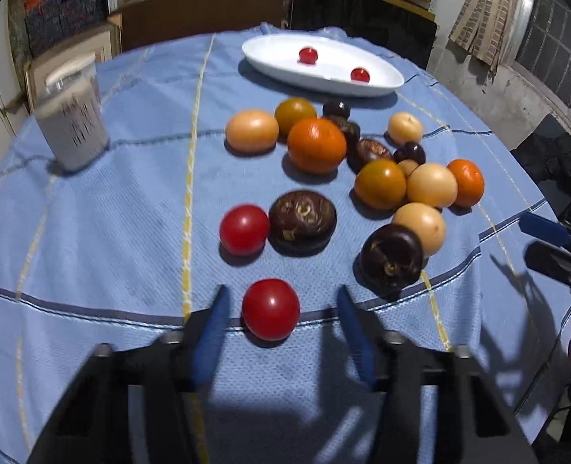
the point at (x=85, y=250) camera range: 0.13 m
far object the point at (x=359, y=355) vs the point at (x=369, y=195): The point at (x=369, y=195)
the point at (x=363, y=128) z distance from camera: 0.25 m
